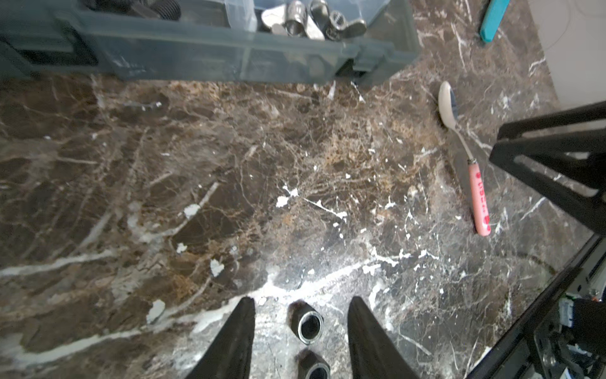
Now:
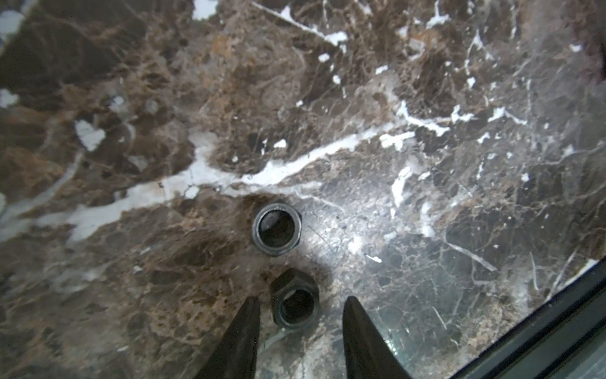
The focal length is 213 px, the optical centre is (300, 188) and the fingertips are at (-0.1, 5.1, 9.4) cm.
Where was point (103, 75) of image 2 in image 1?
[229, 235]
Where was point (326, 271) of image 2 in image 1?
[331, 354]
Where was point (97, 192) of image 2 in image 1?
[213, 301]
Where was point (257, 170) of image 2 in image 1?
[297, 287]
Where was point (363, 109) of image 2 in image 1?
[354, 251]
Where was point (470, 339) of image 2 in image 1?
out of view
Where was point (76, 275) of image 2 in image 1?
[190, 357]
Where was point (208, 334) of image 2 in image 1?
out of view
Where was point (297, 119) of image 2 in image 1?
[320, 257]
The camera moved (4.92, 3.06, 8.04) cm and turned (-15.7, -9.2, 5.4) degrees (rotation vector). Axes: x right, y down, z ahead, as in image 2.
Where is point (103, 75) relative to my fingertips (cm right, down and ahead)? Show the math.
Same point in image 1: (229, 235)
Lens distortion: small
With the camera's turn undone = (229, 235) rotated by (15.7, 9.2, -5.4) degrees = (268, 180)
Shift in x = 268 - 103 = 165 px
Pixels from centre = 268 - 300 = -32 px
Depth = (focal length * move right - pixels from centre * move ahead) / shift = (213 * 4.92 - (-32) * 8.04) / 165 = (1047.96 - (-257.28)) / 165 = 1305.24 / 165 = 7.9 cm
Right of the camera ~ -7.4 cm
Down from the camera ~ -4.0 cm
Offset = (right, down, depth) - fingertips = (-7.4, -4.0, 7.9) - (-0.1, 5.1, 9.4) = (-7.3, -9.1, -1.5) cm
Between the fingers? no
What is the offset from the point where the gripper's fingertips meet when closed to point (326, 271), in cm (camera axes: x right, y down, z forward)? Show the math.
Same point in image 1: (331, 354)
Lens distortion: small
With the camera's turn undone = (331, 354) rotated by (15.7, 9.2, -5.4) degrees = (371, 275)
Shift in x = 371 - 326 = 45 px
Pixels from centre = 371 - 300 = 71 px
Depth = (focal length * move right - pixels from centre * move ahead) / shift = (213 * 4.92 - 71 * 8.04) / 45 = (1047.96 - 570.84) / 45 = 477.12 / 45 = 10.6 cm
Right of the camera ~ 1.3 cm
Down from the camera ~ 3.8 cm
Offset = (right, down, depth) - fingertips = (1.3, 3.8, 10.6) - (-0.1, 5.1, 9.4) = (1.4, -1.3, 1.2) cm
Between the fingers? no
